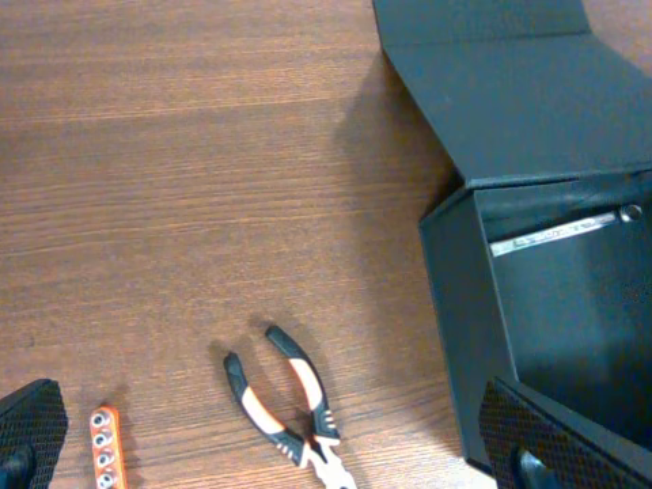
Q1. If this photo were mirrored side-to-side, on which side of centre would the orange socket rail at (103, 419) be: left or right?
A1. right

Q2. If the gripper swept sideways toward the orange socket rail at (103, 419), which of its sides, right or left, would the gripper reach last, as seen from the camera?
A2. left

Q3. If the picture were mirrored horizontally, on which side of the orange-and-black pliers at (306, 450) would the lid at (548, 113) show up, right or left?
A3. left

Q4. If the picture were flipped upside down, would the orange socket rail at (103, 419) be above the lid at (548, 113)?
A4. yes

Q5. To keep clear of the lid at (548, 113), which way should the gripper head, left or right, from the camera's view?
A5. left

